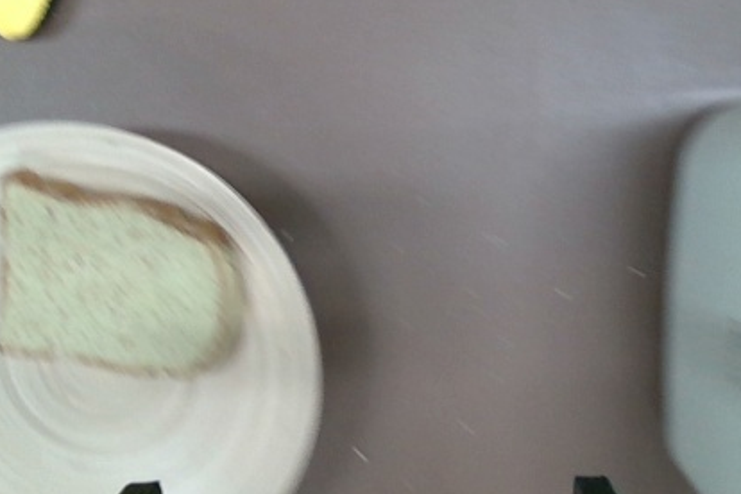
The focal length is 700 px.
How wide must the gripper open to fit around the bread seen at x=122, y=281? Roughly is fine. The bread seen at x=122, y=281 measures 150 millimetres across.
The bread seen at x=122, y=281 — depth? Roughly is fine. From the lens, the bread seen at x=122, y=281 is about 426 millimetres away.
